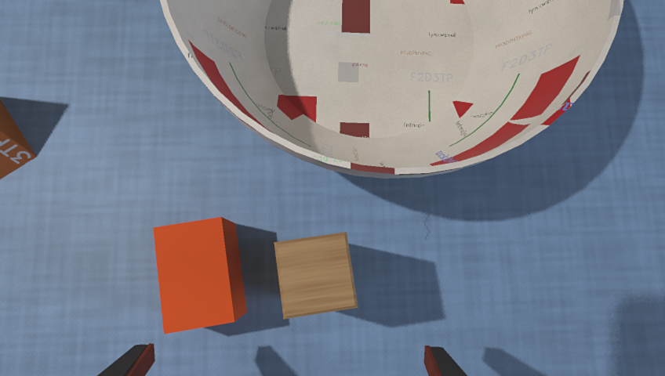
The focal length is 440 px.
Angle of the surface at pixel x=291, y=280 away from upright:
90°
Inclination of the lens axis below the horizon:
80°
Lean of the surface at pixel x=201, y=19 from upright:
22°
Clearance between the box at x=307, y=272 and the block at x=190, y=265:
19 millimeters
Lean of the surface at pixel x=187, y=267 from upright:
90°
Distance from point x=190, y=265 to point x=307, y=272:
51 millimeters
